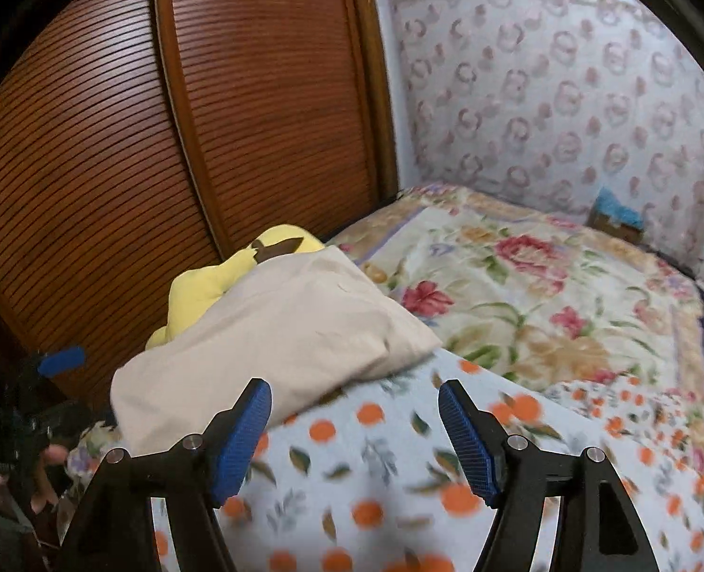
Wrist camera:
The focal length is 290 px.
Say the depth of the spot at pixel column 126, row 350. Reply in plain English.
From the viewpoint of this photo, the spot at pixel column 126, row 350 is 0.534 m away.

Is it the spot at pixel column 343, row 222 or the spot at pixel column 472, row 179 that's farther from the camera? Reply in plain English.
As for the spot at pixel column 343, row 222 and the spot at pixel column 472, row 179, the farther away is the spot at pixel column 472, row 179.

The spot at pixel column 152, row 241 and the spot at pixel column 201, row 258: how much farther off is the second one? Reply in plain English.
The camera's distance to the spot at pixel column 201, row 258 is greater than its distance to the spot at pixel column 152, row 241 by 0.115 m.

